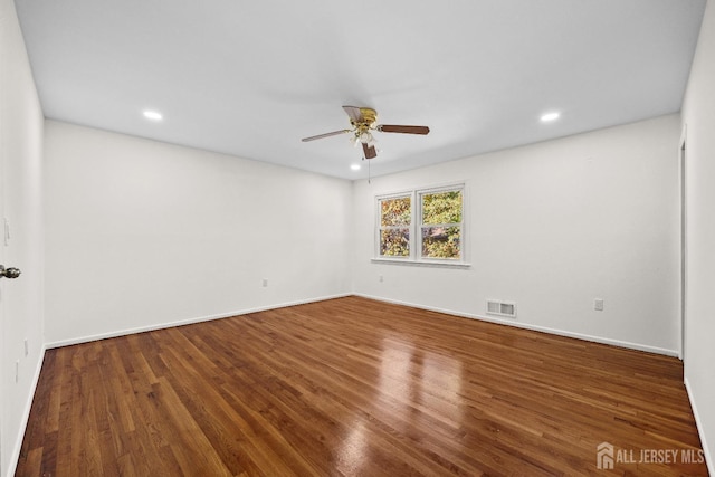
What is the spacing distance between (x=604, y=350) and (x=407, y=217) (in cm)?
334

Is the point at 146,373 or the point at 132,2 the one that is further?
the point at 146,373

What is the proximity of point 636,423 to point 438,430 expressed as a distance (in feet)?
4.27

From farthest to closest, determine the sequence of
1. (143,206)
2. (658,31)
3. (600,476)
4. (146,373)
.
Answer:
(143,206) > (146,373) > (658,31) > (600,476)

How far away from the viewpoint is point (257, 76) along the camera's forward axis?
2398 millimetres

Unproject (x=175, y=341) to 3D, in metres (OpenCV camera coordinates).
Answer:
(-2.11, 1.19, 3.40)

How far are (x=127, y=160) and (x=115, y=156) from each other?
121 millimetres

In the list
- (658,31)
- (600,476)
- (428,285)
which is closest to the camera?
(600,476)

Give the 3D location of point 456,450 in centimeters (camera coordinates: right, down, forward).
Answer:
(55, 119, 163)

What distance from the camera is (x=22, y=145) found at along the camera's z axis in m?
1.99

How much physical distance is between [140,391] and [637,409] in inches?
143

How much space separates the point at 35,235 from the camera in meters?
2.51

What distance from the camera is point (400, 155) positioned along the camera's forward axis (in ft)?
14.9

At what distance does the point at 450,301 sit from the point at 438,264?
626mm

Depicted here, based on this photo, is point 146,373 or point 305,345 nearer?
point 146,373

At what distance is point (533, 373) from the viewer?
2592 mm

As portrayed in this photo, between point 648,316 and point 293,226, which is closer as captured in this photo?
point 648,316

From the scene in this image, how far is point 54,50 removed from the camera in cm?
208

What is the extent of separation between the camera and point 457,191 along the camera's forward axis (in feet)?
15.7

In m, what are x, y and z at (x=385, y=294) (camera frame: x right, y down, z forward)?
(0.56, 1.09, 5.71)

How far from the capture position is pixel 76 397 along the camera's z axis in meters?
2.19

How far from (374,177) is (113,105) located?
4.15 m

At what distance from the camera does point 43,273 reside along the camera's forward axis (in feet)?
9.99
